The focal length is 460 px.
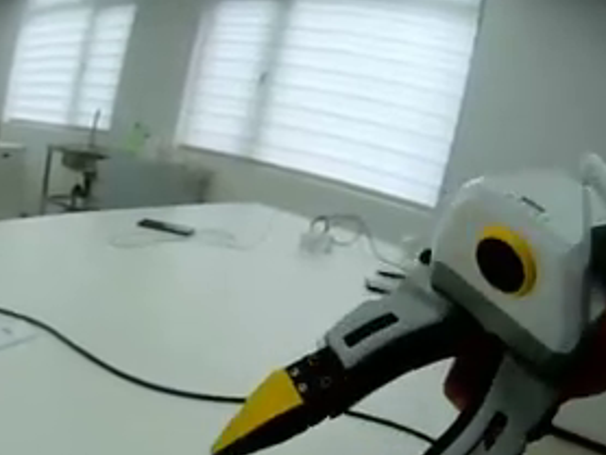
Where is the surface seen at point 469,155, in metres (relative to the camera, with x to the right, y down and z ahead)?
(0.883, -0.409, 2.347)

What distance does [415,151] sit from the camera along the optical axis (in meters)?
2.49

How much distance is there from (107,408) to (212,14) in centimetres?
311.1

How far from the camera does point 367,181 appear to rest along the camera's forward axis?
260.6cm

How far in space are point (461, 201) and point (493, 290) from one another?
0.04 metres

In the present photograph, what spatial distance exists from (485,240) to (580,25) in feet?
8.69

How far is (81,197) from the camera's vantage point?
3.05 m

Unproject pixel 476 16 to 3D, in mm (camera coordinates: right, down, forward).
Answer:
(967, -1235, 2302)

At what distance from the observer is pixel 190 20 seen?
306.7 cm

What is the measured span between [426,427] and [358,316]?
439mm

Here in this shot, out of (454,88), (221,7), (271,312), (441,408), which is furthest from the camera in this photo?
(221,7)

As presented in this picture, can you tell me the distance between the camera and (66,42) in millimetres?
3661

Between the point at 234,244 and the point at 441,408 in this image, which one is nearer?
the point at 441,408

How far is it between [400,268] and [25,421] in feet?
4.42

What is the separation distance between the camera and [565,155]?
2130mm

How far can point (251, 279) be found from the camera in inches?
40.93

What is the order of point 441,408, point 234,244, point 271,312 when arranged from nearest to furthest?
point 441,408 < point 271,312 < point 234,244

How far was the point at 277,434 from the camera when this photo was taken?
18.6 cm

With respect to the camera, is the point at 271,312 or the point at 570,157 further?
the point at 570,157

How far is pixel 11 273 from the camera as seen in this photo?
74.0 centimetres

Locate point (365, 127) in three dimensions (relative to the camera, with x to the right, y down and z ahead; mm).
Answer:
(354, -582, 2600)

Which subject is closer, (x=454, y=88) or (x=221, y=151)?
(x=454, y=88)

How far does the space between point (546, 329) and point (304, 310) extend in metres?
0.78
